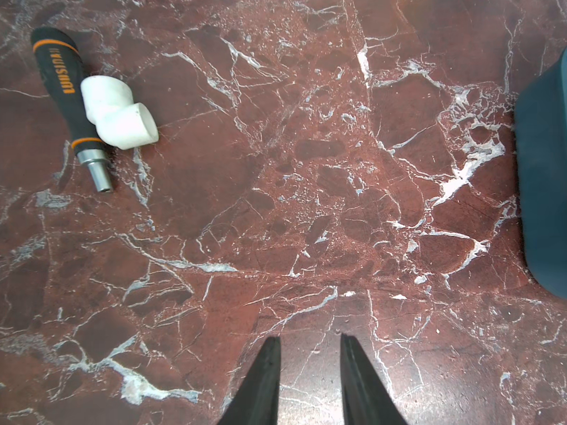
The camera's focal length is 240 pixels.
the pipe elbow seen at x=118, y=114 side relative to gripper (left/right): Left.
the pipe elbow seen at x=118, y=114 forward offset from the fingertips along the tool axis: 6.4 inches.
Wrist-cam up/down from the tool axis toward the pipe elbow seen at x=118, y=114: Up.
